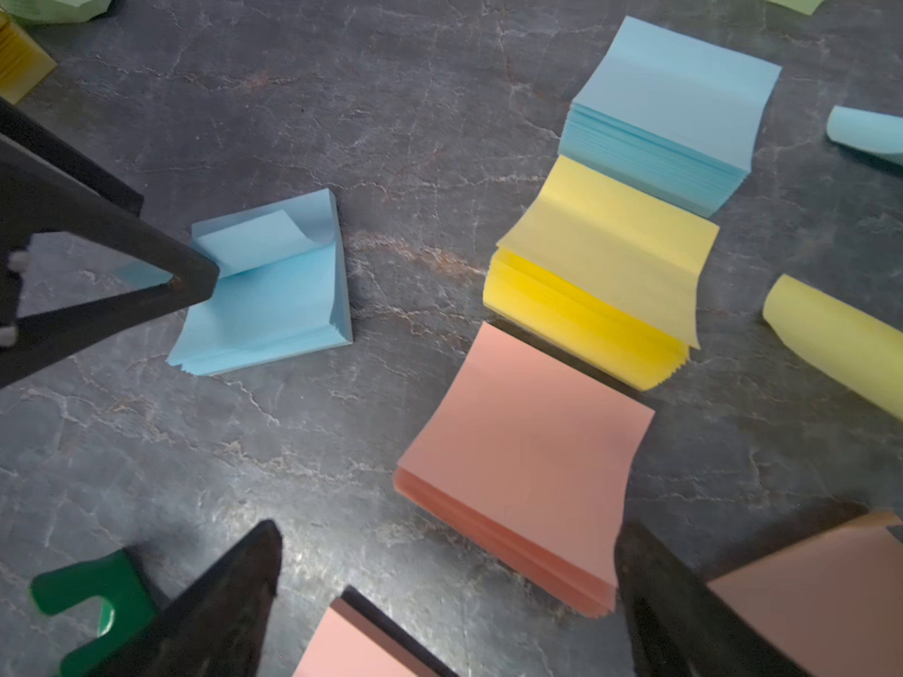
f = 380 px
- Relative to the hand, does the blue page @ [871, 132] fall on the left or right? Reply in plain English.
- Right, as far as I can tell.
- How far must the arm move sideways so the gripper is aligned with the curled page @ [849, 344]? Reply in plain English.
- About 161 millimeters to the right.
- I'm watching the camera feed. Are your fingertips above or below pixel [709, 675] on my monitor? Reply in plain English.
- The fingertips appear above pixel [709, 675] in the photo.
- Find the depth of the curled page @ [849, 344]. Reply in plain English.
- Depth: 151 millimeters.
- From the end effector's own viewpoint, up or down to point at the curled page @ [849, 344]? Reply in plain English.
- The gripper should go up.
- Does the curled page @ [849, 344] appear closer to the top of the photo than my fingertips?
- Yes.
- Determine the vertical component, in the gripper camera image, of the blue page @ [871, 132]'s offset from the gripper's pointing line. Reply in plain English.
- 85 millimeters up in the wrist view.
